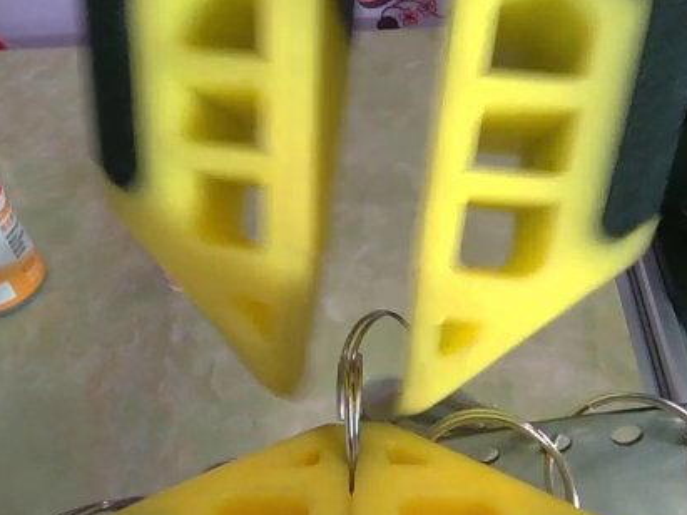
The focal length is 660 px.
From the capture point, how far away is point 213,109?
3.35 inches

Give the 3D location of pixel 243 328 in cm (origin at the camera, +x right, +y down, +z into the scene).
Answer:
(-1.3, 0.9, 8.8)

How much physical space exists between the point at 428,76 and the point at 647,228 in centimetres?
51.4

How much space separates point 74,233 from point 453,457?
42.7 centimetres

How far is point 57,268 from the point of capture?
0.43 metres

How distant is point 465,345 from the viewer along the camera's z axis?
0.281 feet

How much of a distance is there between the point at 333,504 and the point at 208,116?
4.9 cm

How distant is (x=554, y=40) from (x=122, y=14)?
0.05m

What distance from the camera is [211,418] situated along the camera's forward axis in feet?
1.09

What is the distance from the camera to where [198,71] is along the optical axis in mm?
76

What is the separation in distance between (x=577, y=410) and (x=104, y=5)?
0.958 ft

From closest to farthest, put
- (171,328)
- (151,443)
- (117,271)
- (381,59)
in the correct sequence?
(151,443), (171,328), (117,271), (381,59)

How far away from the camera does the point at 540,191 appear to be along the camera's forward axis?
76 millimetres

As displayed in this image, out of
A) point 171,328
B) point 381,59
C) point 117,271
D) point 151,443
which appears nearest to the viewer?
point 151,443

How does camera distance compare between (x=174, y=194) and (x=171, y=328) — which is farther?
(x=171, y=328)

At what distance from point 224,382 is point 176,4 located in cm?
29.4

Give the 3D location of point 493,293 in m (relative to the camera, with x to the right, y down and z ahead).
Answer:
(0.018, 0.004, 0.081)

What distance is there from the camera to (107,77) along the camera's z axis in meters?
0.08

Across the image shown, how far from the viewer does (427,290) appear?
3.22 inches

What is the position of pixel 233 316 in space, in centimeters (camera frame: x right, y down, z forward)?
(-1.5, 0.8, 8.7)

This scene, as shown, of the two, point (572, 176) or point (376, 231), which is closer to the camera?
point (572, 176)

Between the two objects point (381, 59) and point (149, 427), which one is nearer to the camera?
point (149, 427)

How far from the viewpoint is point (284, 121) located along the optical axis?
77 millimetres
